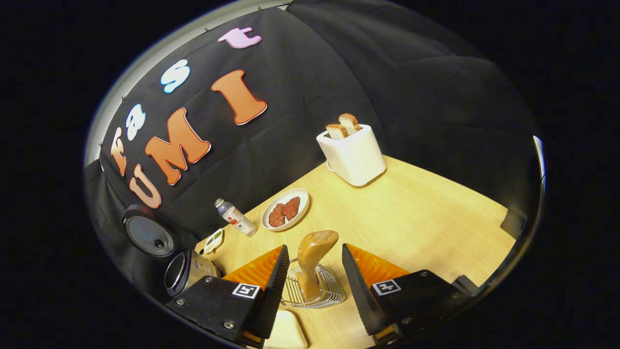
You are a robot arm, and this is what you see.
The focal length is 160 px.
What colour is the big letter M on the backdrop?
Orange-brown
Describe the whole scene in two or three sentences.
A gripper with two orange-and-black fingers reaches over a light wooden table, close to a wire object with a brown handle-like part. On the table are a white toaster holding bread, a plate of reddish-brown food, a bottle and a few other items. Behind it, a dark cloth backdrop carries colourful letters.
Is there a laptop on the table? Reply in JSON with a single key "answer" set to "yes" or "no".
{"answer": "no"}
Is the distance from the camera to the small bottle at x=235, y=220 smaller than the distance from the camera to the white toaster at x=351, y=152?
No
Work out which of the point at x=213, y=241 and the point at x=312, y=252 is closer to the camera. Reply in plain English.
The point at x=312, y=252 sits closer.
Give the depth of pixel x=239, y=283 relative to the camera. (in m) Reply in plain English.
0.069 meters.
